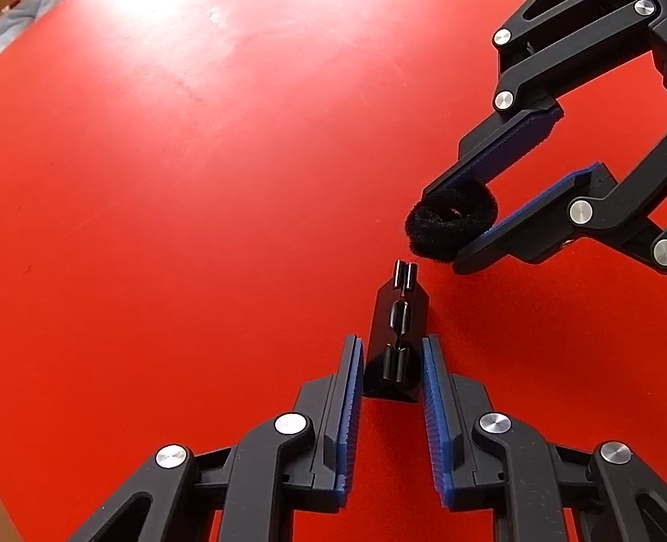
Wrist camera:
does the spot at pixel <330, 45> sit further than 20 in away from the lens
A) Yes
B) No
B) No
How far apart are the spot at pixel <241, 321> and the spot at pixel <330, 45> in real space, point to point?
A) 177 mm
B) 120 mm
A) 177 mm
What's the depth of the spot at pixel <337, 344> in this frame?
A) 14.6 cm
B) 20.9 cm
A) 14.6 cm
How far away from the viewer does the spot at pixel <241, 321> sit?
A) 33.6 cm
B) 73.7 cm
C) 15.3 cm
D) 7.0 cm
C) 15.3 cm
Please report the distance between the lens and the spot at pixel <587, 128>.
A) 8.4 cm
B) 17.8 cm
B) 17.8 cm
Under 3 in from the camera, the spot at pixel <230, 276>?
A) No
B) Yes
A) No
